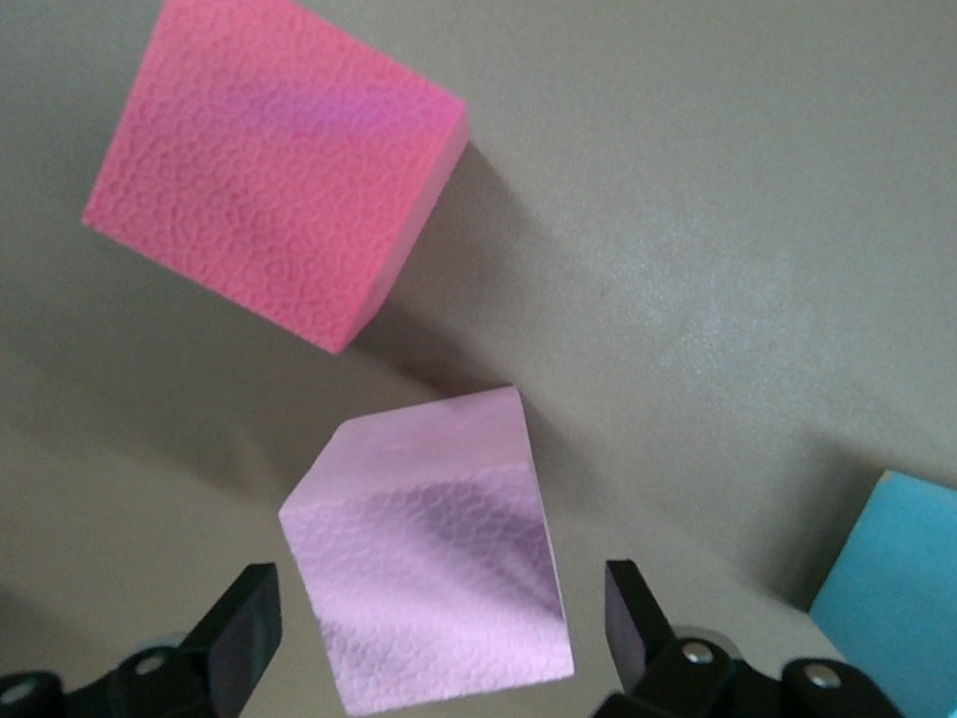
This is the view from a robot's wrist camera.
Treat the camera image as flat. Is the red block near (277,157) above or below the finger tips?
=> Above.
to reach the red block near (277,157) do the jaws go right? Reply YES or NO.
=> NO.
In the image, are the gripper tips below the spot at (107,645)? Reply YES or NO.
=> NO.
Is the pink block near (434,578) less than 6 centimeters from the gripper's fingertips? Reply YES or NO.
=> YES.
